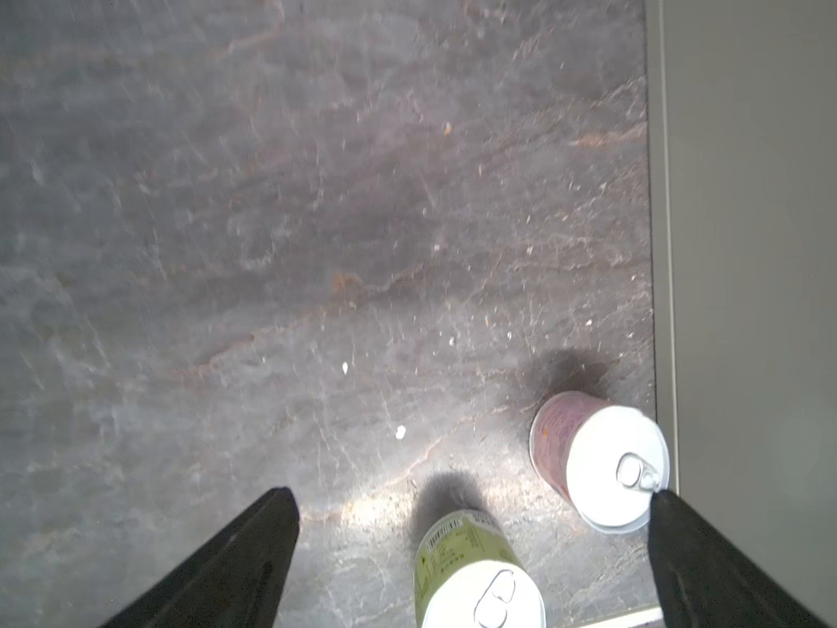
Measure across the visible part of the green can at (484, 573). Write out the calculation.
True span ≈ 7.8 cm
Edges: (414, 573), (526, 573)
Span in the image = 526 - 414 = 112 px
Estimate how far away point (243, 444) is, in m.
0.29
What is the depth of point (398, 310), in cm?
32.4
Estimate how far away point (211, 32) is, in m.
0.31
